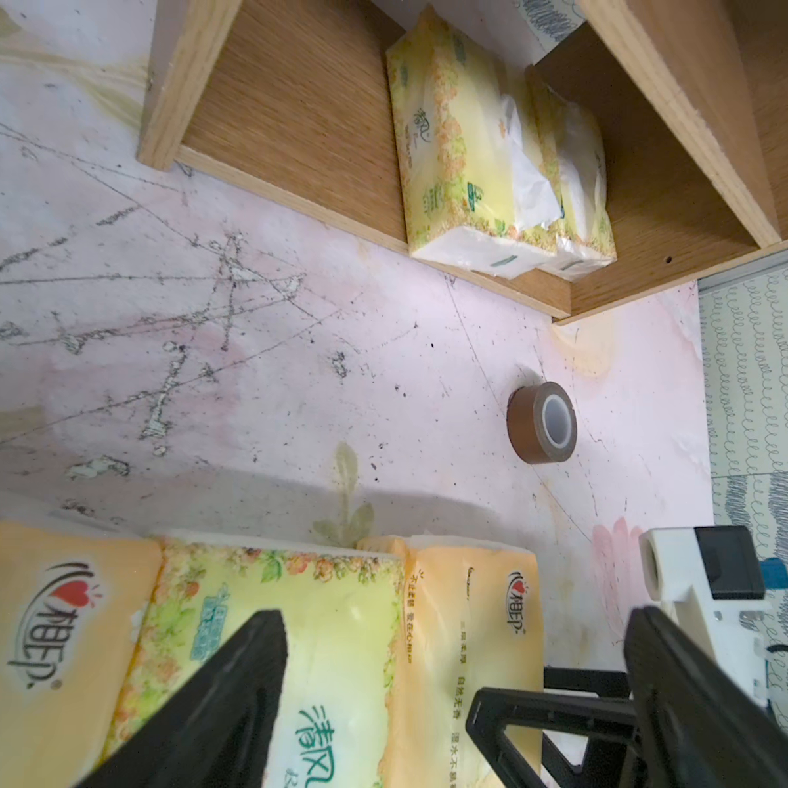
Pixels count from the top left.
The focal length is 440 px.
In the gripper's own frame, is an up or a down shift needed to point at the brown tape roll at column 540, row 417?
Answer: down
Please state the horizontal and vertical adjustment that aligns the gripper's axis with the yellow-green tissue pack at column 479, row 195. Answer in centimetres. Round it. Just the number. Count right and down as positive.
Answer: 1, -6
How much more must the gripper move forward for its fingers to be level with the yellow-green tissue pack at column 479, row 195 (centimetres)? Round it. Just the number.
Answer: 20
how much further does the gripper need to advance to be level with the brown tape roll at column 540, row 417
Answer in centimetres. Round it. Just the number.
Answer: 21
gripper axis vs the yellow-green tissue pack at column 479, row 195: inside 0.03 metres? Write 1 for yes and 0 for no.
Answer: 0
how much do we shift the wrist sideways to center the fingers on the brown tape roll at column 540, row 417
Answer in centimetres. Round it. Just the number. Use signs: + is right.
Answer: 6
